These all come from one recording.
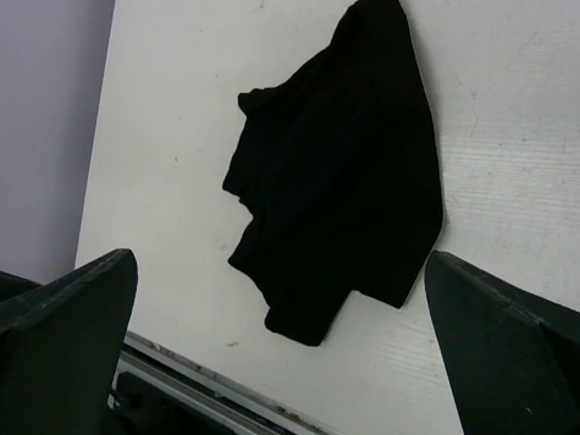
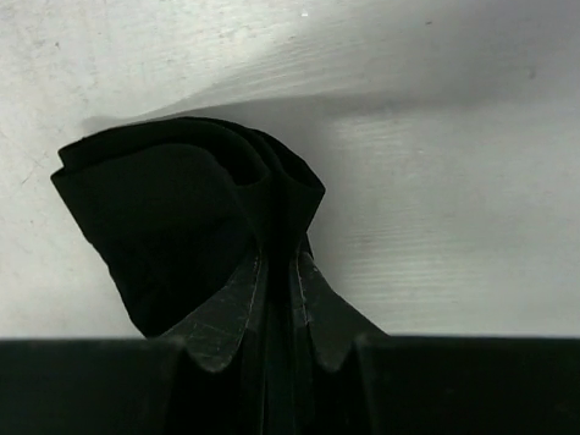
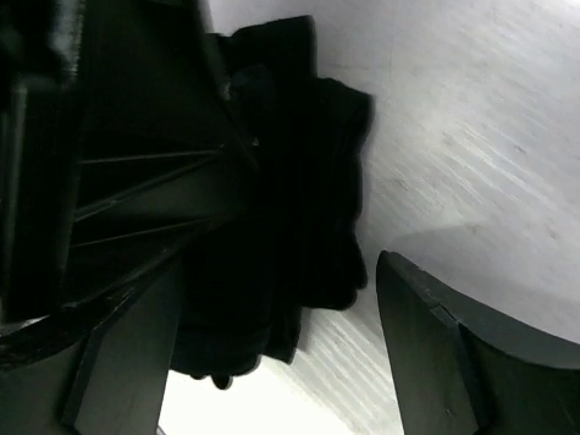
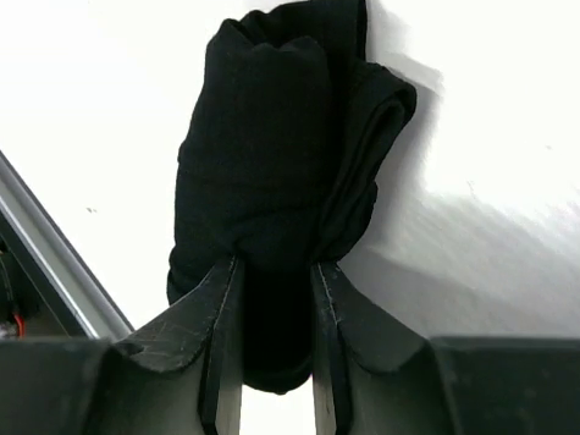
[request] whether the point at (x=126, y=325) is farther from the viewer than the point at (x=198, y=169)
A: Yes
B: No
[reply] A
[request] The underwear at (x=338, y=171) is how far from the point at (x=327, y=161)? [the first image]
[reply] 1.6 centimeters.
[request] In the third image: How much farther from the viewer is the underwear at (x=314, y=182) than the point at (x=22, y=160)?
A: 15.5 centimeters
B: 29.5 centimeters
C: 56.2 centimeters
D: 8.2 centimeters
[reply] D
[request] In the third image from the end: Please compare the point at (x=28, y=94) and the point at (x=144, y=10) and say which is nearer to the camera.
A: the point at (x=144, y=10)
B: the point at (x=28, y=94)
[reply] A
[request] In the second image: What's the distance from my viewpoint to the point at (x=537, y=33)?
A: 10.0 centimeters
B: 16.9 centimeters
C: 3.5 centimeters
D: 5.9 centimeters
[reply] B
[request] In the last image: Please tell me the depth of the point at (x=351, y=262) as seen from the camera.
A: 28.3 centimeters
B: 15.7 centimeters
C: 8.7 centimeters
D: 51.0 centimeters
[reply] B
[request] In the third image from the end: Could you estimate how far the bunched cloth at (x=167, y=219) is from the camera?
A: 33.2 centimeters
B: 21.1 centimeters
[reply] B
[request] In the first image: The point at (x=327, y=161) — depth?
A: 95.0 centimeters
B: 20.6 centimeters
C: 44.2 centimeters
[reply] C
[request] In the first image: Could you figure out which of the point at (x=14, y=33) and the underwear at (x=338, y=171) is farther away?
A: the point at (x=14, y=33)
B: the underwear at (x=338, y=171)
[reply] A
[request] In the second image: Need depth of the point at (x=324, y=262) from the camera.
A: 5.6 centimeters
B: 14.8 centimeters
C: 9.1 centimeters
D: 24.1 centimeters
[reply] D
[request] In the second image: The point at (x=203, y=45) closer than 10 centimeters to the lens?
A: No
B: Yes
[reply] A
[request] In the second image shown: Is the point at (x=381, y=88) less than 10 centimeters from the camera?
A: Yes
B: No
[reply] B
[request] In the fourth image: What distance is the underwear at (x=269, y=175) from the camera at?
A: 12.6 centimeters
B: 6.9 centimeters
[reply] A
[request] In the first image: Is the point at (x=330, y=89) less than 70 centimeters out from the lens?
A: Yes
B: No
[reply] A
